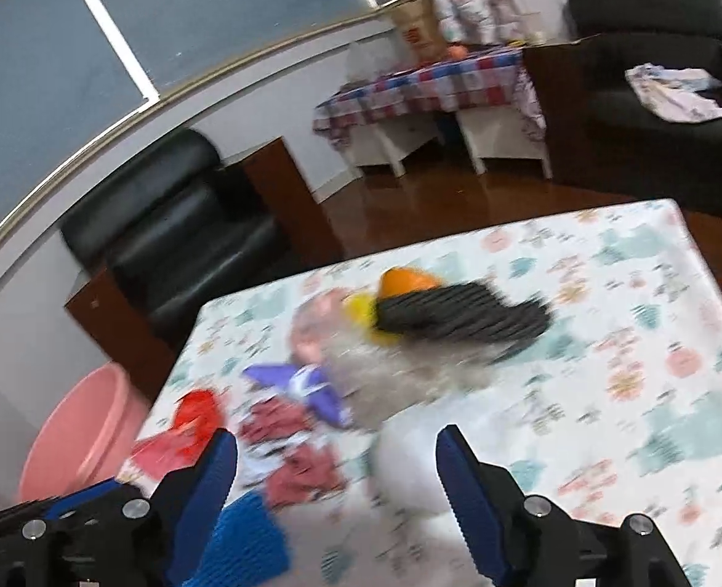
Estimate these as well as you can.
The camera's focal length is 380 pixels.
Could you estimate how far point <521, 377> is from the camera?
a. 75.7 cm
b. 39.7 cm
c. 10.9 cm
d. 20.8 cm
d.
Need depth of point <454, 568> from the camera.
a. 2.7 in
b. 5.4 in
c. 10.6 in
b.
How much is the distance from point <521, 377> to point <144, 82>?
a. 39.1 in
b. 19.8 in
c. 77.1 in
c.
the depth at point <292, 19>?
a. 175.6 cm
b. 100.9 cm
a.
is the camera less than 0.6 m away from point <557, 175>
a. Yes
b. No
b.
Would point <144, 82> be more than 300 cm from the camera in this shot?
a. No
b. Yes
a.
